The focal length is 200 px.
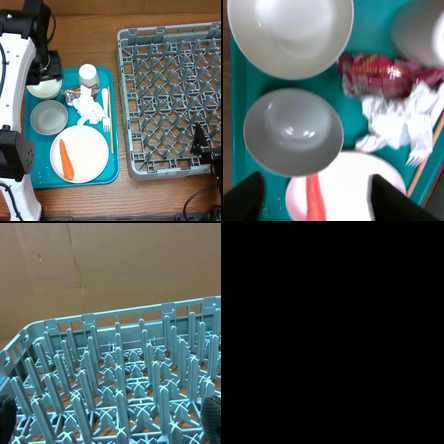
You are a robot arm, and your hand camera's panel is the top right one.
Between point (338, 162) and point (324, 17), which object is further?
point (338, 162)

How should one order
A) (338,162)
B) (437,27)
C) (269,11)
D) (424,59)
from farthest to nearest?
(338,162), (269,11), (424,59), (437,27)

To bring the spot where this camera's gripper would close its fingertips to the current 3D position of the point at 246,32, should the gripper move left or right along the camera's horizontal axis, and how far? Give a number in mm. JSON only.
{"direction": "left", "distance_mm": 81}

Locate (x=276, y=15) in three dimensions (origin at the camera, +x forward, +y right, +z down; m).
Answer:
(0.216, -0.064, -0.105)

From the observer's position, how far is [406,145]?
0.987ft

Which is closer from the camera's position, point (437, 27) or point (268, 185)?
point (437, 27)

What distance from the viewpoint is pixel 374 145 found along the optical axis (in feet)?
0.90

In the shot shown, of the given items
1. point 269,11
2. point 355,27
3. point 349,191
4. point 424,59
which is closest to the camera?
point 424,59

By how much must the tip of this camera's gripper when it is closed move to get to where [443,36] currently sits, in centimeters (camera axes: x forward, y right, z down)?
(7.0, 9.6, -9.3)

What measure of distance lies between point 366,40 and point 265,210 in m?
0.32

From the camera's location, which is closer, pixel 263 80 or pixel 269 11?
pixel 269 11

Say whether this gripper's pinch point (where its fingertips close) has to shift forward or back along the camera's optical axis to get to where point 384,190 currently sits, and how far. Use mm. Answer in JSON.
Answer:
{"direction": "back", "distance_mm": 18}

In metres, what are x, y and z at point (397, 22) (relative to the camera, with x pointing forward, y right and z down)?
(0.223, 0.069, -0.096)

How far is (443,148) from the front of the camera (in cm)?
29.3

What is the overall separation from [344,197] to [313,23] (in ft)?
0.89

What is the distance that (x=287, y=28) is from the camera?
221 millimetres

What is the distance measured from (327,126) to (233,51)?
0.497 feet

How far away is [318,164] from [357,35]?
16.9cm

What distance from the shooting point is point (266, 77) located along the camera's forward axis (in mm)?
252

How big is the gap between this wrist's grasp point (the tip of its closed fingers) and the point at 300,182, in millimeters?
233

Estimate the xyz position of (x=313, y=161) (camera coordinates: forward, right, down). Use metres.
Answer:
(0.271, -0.029, 0.069)

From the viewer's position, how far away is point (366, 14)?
0.758 ft

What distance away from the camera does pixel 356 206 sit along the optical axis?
1.127 ft

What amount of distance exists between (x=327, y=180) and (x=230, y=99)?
0.628 ft

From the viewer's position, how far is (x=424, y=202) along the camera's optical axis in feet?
1.16

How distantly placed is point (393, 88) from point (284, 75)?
0.369ft

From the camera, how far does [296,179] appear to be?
0.30 metres
